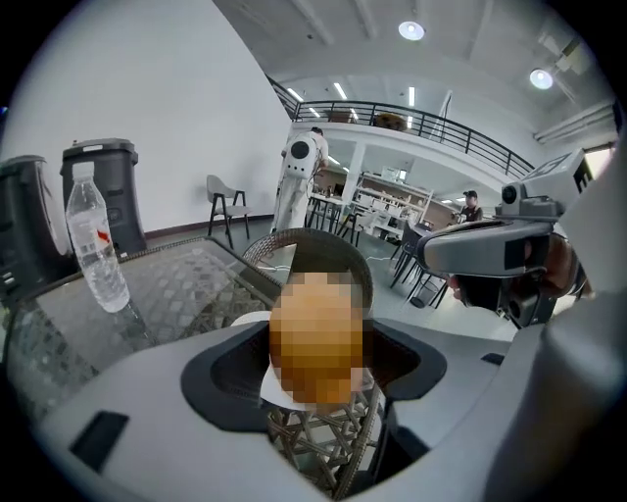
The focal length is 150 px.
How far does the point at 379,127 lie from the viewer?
2.743 metres

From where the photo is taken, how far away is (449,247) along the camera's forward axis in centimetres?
7.5

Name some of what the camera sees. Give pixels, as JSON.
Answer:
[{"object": "food", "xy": [315, 338]}, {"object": "plate", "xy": [247, 321]}]

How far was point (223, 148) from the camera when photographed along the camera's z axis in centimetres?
154.4

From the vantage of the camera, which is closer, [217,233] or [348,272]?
[348,272]

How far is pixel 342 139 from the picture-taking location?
3.289 metres

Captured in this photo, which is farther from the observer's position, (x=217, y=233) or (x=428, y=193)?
(x=428, y=193)

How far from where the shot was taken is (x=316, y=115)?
3807 millimetres

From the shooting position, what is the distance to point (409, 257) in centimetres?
150.3

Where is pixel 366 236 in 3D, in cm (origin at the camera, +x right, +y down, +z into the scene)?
(132.4, -33.1, 356.1)

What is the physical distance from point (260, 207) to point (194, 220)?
3.861 feet

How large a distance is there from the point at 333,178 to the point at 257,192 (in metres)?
5.687

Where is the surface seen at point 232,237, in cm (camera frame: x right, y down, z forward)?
(-105.8, -16.0, 178.5)

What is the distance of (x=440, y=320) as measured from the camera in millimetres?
1253

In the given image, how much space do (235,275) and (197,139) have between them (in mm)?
1978

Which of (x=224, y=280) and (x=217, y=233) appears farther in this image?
(x=217, y=233)

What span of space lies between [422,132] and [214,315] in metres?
4.855

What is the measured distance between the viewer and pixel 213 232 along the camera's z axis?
5.740ft
